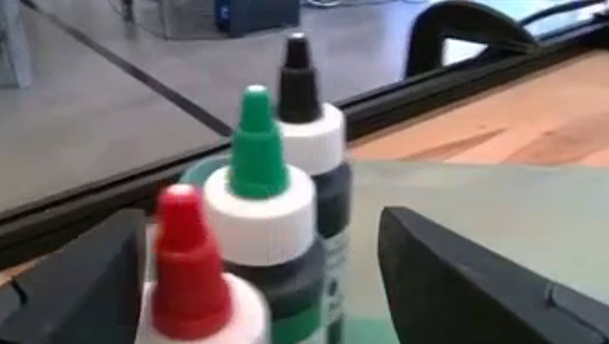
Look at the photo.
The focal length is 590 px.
What's the depth of the red-capped bottle seen at [188, 332] in this frame (centimetres)?
9.9 centimetres.

What's the depth of the point at [99, 133] in this frame (centimetres)?
223.0 centimetres.

What's the depth of the point at [368, 241] in this frame (centimetres)?
27.8 centimetres.

What's the depth of the point at [333, 122] in this frame (centimetres)?
18.1 centimetres.

